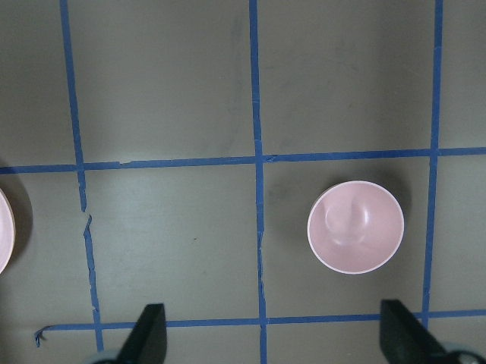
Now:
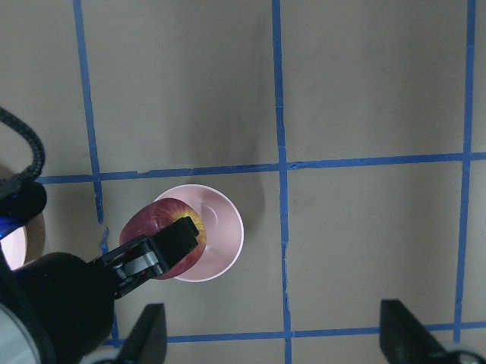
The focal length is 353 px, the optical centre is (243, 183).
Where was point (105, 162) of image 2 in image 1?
[88, 153]
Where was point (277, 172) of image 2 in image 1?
[253, 165]
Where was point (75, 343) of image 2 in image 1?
moved
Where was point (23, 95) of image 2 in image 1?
[10, 87]
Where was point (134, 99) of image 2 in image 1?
[117, 93]
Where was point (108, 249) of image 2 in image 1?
[91, 235]
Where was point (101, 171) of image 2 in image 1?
[84, 161]
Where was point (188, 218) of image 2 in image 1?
moved
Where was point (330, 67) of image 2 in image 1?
[304, 65]
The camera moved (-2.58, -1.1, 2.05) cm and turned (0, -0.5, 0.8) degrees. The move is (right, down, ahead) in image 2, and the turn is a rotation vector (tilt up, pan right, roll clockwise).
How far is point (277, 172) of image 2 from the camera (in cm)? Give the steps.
In image 1: (253, 165)
Lens distortion: small
With the camera's turn undone = (253, 165) rotated by (0, 0.5, -0.8) degrees = (256, 165)
Shift in x = 256 - 277 = -21 px
Pixels from centre = 256 - 243 = 13 px
Depth = (focal length · move right - pixels from centre · move ahead) / shift = (353 · (-2.58) - 13 · 2.05) / (-21) = (-910.74 - 26.65) / (-21) = -937.39 / (-21) = 44.6 cm
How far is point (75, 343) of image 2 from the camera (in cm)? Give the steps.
In image 1: it moved, so can't triangulate
Estimated depth ≈ 19.6 cm
